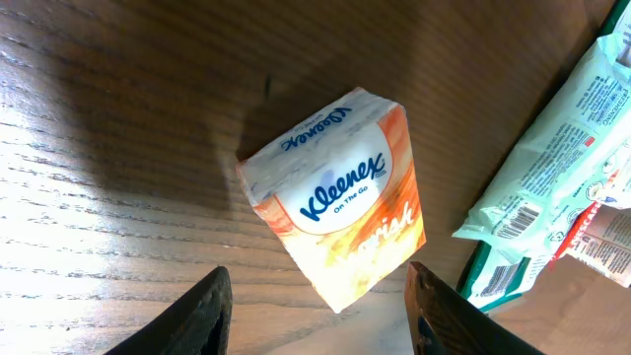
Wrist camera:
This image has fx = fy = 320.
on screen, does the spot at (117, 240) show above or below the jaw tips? In the picture, the spot at (117, 240) is above the jaw tips.
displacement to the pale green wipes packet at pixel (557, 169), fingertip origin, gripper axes Head 5.4 inches to the right, 0.0 inches up and 3.7 inches forward.
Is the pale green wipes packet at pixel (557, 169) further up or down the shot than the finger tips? The pale green wipes packet at pixel (557, 169) is further up in the shot.
